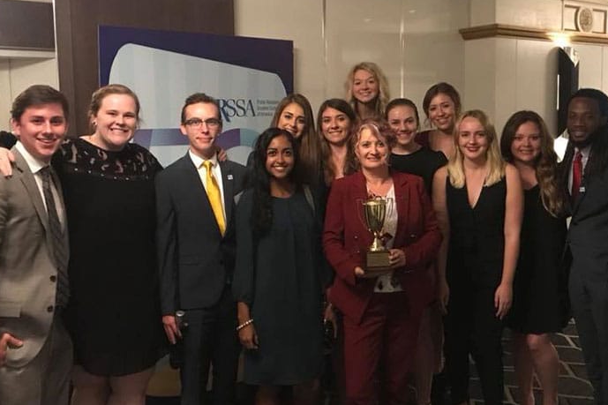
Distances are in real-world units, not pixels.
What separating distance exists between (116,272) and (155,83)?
5.36 ft

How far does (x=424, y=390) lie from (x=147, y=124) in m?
2.07

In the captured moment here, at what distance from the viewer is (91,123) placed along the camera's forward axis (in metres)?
2.44

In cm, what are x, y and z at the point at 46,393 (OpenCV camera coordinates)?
(-88, 66, 225)

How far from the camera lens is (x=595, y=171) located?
8.79 feet

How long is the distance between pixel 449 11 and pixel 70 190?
419cm

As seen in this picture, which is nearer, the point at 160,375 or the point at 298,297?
the point at 298,297

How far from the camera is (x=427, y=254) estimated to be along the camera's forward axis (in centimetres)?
254

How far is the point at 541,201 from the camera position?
288 centimetres

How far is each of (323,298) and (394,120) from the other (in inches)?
37.5

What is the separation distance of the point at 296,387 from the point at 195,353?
1.47 ft

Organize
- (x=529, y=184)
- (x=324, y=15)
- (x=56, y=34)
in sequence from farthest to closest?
(x=324, y=15) > (x=56, y=34) > (x=529, y=184)

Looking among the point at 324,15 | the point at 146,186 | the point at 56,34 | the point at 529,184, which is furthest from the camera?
the point at 324,15

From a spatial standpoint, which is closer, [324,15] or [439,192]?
[439,192]

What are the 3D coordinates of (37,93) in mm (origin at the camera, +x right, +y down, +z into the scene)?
(-864, -351, 2139)

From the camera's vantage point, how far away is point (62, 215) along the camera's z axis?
224 centimetres

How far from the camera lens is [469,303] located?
2.86 m

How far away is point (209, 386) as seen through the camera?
350 cm

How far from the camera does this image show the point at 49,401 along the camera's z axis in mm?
2264

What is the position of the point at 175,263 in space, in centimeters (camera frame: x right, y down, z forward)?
(-50, 24, 253)

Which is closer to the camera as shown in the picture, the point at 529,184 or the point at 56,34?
the point at 529,184

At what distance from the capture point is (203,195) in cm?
259

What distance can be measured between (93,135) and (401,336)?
4.66 ft
